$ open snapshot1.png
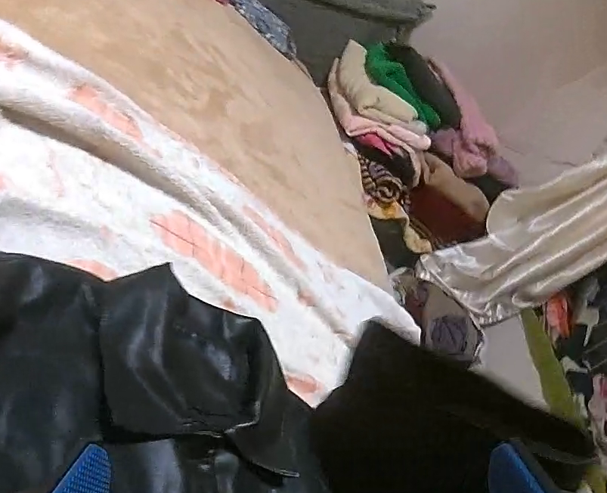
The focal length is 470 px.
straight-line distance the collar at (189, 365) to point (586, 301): 2.35 m
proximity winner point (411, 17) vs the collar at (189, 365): the collar at (189, 365)
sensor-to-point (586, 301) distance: 2.09 m
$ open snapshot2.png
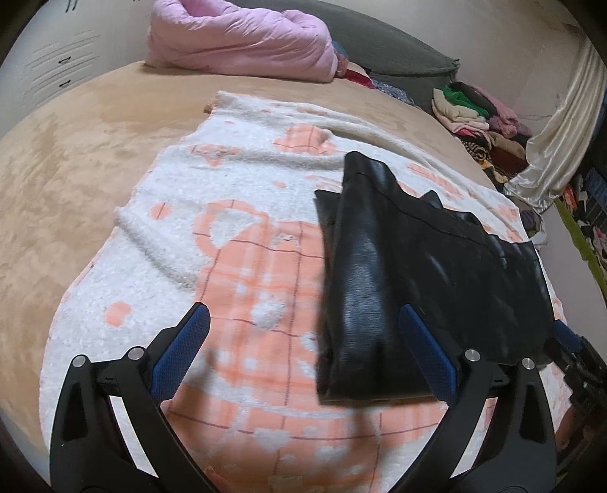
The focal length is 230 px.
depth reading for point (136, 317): 0.13 m
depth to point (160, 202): 0.20 m
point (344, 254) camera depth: 0.18 m
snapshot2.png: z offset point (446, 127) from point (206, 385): 1.22 m
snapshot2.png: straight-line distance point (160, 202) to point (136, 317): 0.12 m
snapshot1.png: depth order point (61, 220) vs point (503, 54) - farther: point (503, 54)
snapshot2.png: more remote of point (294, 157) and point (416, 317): point (294, 157)
